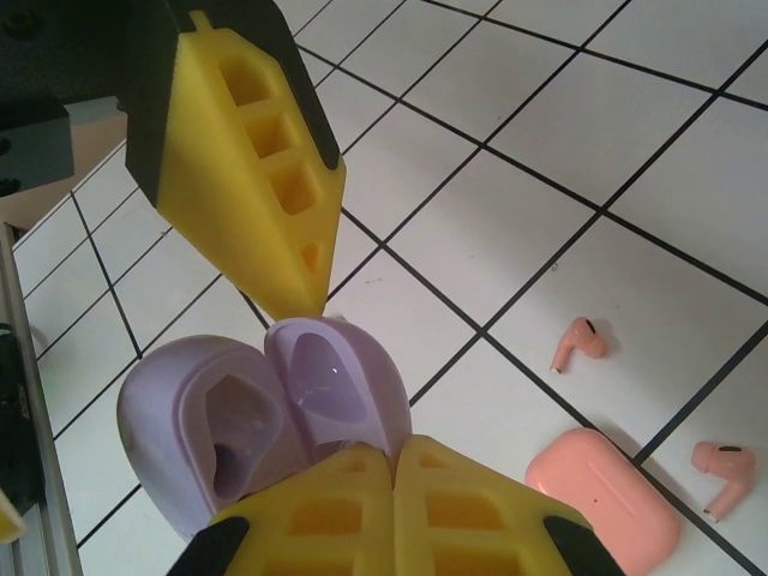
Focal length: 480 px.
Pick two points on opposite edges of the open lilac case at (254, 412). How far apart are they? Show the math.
Actual span ~ 4.9 cm
Edge pixels: (129, 458), (393, 363)
Apparent span = sqrt((393 - 129)**2 + (458 - 363)**2) = 281 px
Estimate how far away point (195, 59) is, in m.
0.09
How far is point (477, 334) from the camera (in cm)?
27.5
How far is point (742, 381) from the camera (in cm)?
21.2
